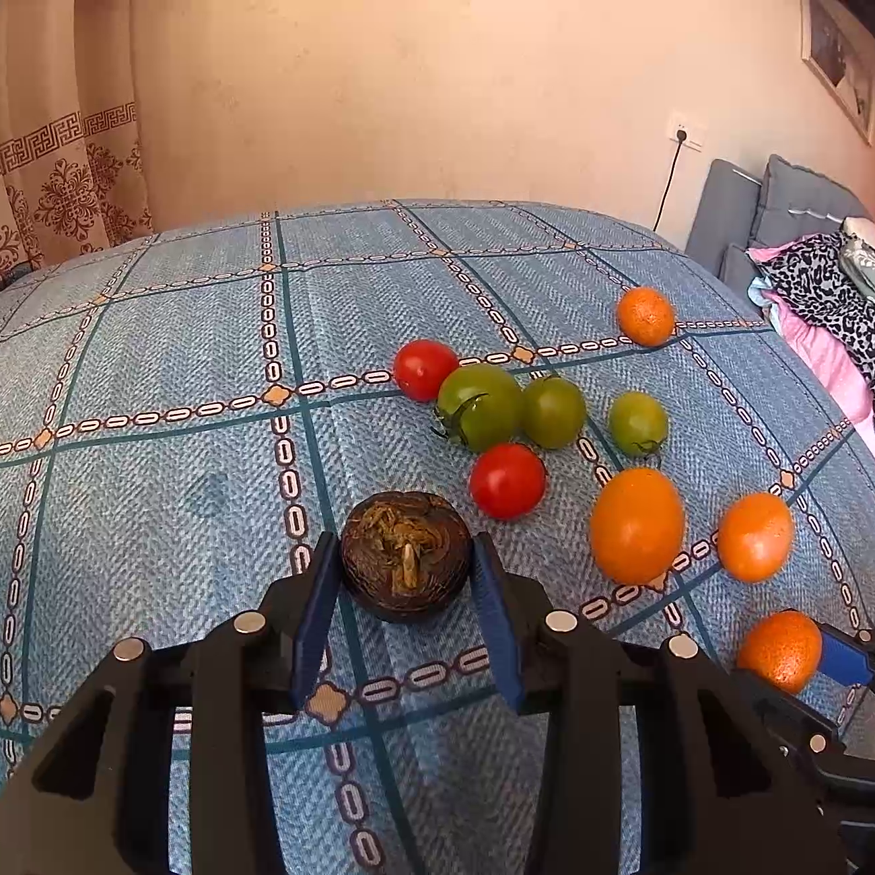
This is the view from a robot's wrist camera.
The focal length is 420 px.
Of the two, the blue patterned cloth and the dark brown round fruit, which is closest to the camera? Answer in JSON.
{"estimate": "dark brown round fruit"}
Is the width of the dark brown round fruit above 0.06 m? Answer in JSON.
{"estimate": false}
